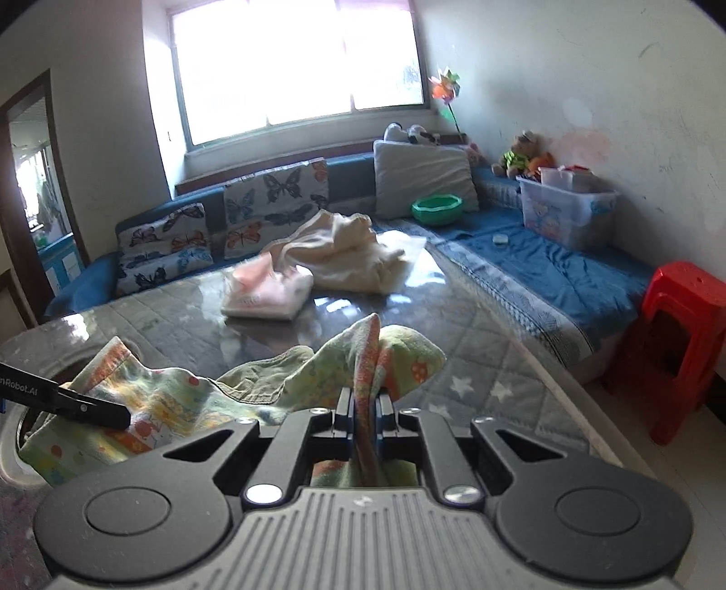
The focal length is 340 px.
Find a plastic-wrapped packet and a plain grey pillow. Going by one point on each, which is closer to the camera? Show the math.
Plastic-wrapped packet: at (255, 292), depth ≈ 41.4 cm
Plain grey pillow: at (409, 173), depth ≈ 180.4 cm
Compare the depths: 41.4 < 180.4
Closer: plastic-wrapped packet
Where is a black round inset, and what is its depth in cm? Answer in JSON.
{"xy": [122, 511], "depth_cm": 4.1}
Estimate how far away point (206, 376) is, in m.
0.344
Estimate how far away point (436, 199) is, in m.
1.697
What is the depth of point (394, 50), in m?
2.262
